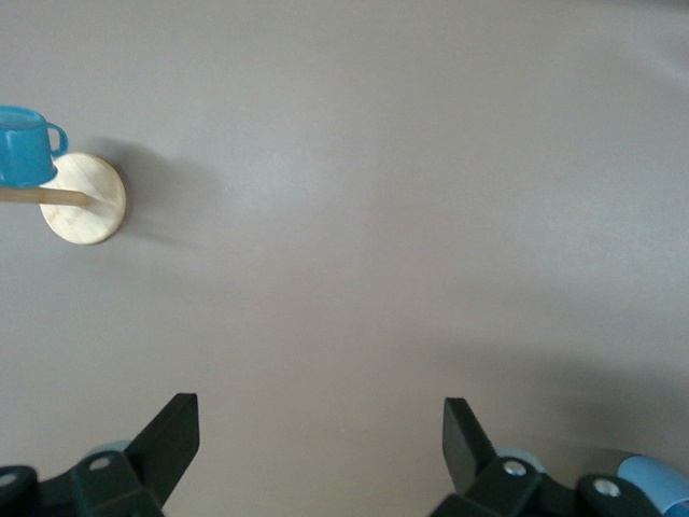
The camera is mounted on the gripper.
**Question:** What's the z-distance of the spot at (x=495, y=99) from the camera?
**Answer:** 0.525 m

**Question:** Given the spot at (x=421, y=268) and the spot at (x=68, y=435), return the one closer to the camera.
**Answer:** the spot at (x=421, y=268)

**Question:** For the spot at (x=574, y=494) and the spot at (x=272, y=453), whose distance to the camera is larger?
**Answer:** the spot at (x=272, y=453)

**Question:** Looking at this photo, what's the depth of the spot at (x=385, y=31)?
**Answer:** 0.534 m

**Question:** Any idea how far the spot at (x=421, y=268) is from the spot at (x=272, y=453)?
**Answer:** 0.344 m

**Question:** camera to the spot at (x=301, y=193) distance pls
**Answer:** 0.566 m

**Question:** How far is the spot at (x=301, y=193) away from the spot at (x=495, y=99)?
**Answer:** 0.276 m

